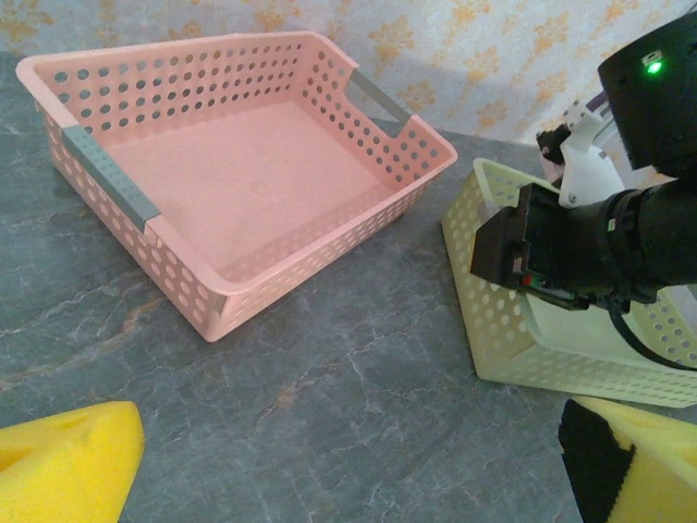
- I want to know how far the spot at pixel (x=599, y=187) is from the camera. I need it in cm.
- 29.0 centimeters.
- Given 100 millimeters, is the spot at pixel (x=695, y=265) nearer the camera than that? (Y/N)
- N.
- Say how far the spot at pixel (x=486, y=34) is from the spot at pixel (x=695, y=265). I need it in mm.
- 416 millimeters.
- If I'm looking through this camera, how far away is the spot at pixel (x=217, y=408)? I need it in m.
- 0.269 meters.
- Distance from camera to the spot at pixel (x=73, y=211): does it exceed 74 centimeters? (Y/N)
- N.
